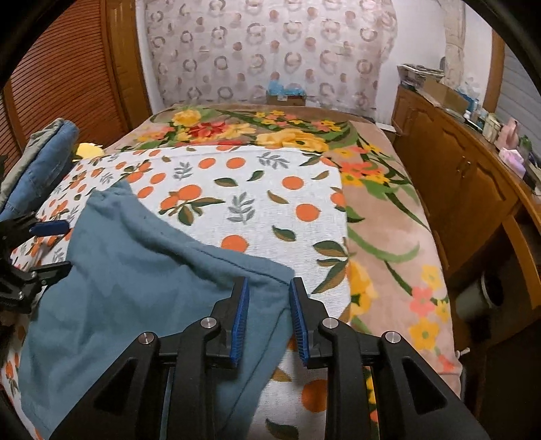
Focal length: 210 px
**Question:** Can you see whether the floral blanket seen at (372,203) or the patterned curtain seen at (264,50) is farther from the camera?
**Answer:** the patterned curtain

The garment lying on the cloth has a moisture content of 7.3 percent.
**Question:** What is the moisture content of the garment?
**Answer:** The garment's moisture content is 7.3 percent.

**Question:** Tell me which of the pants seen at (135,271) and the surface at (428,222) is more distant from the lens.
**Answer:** the surface at (428,222)

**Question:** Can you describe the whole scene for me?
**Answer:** A piece of blue-grey clothing lies on a surface covered with a white cloth with orange flowers, next to a brighter floral cloth. Black gripper fingers reach in from the bottom, and another black mechanical part shows at the left edge. Behind are a pale patterned curtain and brown wooden furniture.

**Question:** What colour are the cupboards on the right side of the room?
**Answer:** The cupboards are brown.

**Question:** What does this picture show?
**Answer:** It shows black gripper fingers at a blue-grey garment lying on flowery cloths in a room with wooden furniture and a patterned curtain.

